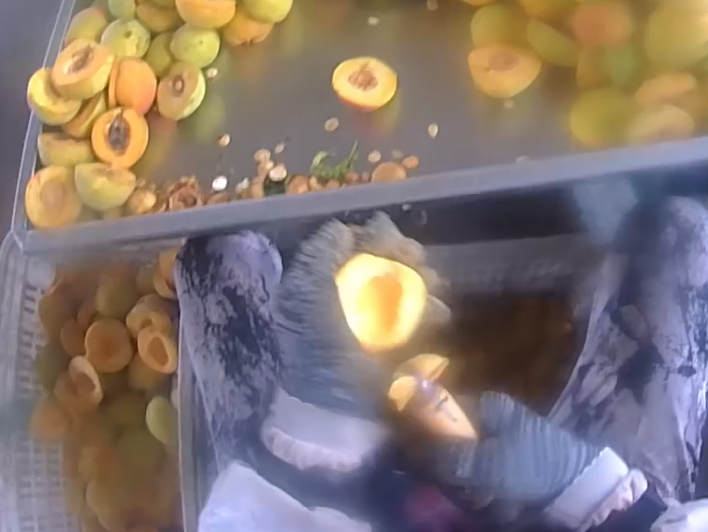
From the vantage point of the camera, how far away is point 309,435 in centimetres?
33.1

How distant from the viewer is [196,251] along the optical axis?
1.747ft

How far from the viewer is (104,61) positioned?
0.522 metres

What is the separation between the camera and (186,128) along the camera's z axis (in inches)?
23.48

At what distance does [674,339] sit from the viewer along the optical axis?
0.390m

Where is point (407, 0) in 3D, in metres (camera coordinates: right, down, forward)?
(0.051, -0.283, 0.569)

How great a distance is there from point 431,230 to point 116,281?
486 millimetres

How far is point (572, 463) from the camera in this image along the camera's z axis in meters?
0.319

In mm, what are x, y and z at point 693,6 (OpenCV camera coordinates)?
(281, -215, 383)

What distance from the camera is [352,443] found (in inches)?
13.06

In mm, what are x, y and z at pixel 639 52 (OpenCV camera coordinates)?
(243, -182, 424)

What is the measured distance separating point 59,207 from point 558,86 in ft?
1.701

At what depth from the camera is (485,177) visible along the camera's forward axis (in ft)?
1.435

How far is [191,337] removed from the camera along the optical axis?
1.755 ft
